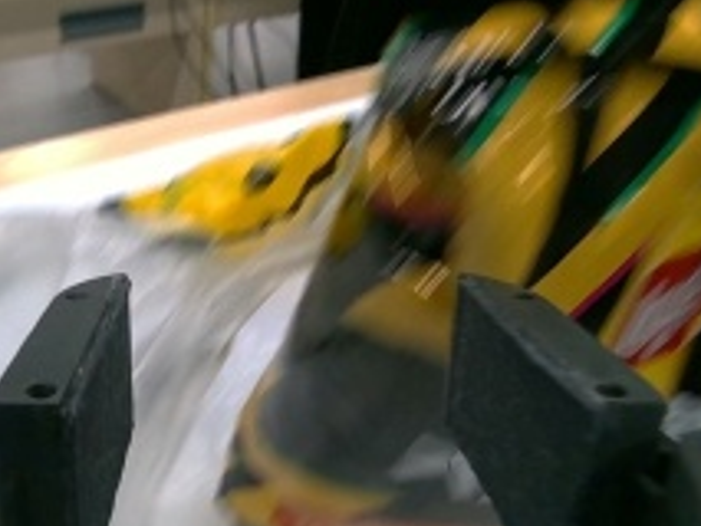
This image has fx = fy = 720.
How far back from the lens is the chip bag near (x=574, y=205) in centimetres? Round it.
17 cm
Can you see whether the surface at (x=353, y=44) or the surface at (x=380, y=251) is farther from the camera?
the surface at (x=353, y=44)
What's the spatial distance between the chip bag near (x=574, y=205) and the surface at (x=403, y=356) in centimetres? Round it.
5 cm
